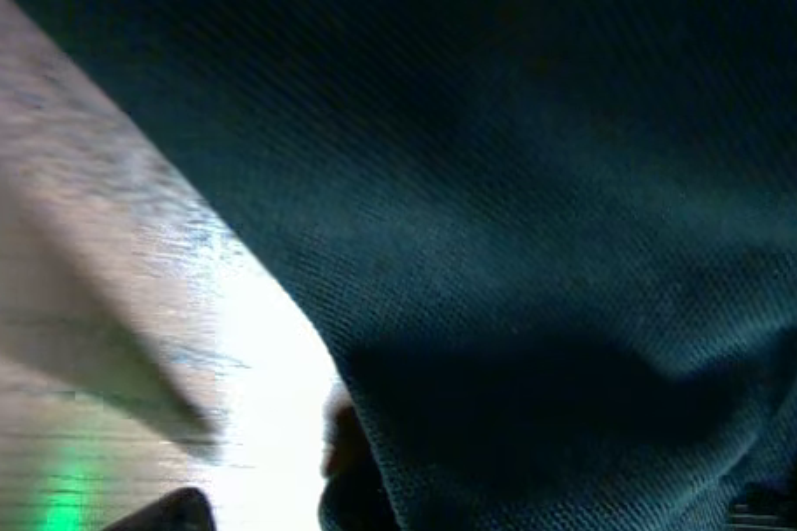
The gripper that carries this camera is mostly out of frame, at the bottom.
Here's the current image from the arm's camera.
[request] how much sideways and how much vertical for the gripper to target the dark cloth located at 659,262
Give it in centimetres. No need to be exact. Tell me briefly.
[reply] 3 centimeters right and 5 centimeters up, roughly.
